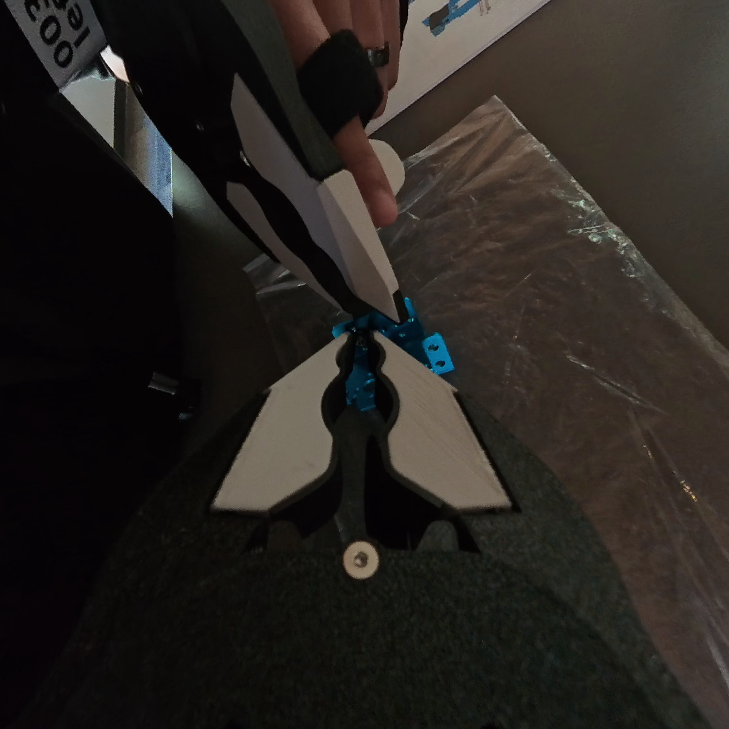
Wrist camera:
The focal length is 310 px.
**Depth estimate for the small blue perforated bracket at [436, 351], please. A rough figure will do.**
6 in.

**depth of pixel [16, 407]
A rough figure will do.**
5 in.

**Estimate the distance from the camera to pixel [594, 288]. A rough figure will do.**
5 in.

**camera to pixel [23, 377] distance pls
A rough figure will do.**
5 in.

